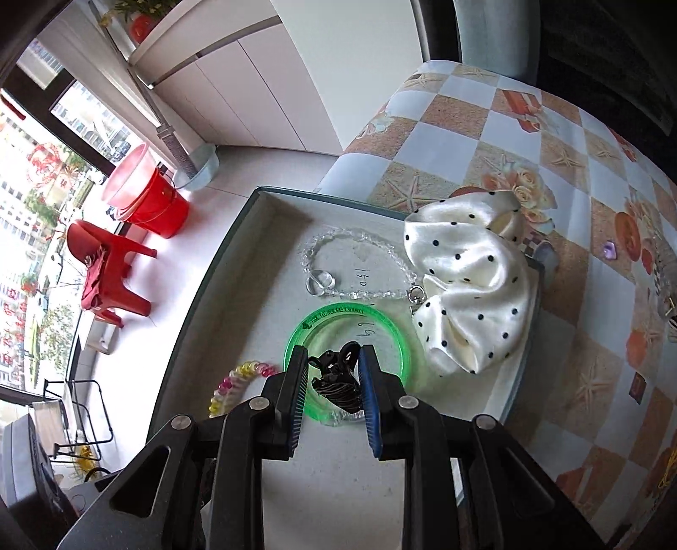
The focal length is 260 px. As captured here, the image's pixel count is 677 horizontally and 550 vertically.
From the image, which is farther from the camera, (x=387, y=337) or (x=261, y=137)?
(x=261, y=137)

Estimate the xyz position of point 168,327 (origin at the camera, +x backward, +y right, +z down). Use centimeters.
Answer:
(-100.8, -74.0, 17.4)

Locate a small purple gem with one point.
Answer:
(609,250)

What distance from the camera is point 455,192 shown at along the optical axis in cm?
17.9

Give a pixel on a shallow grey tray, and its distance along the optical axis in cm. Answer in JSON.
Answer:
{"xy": [203, 292], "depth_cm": 17.8}

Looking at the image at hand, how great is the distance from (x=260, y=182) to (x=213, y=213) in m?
0.282

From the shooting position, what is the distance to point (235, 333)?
0.631 feet

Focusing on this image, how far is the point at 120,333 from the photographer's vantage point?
3.738ft

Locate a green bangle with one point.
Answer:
[351,313]

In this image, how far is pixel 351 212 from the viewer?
169 millimetres

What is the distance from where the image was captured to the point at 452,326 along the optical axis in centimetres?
9.7

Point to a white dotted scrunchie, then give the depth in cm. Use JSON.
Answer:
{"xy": [466, 288], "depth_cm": 8.8}

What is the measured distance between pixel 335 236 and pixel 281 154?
1.099 m

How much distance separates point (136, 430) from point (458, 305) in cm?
152.2

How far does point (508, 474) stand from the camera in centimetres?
4.7

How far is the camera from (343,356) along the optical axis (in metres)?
0.124

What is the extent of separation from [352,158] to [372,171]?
1.19 inches

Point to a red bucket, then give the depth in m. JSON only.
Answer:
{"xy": [157, 203], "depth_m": 1.018}

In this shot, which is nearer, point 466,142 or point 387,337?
point 387,337

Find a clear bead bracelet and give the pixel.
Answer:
[360,292]

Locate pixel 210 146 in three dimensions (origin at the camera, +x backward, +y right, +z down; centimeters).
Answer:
(-121.9, -70.0, -82.2)

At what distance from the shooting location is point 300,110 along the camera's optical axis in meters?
0.719

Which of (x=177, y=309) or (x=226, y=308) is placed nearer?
(x=226, y=308)
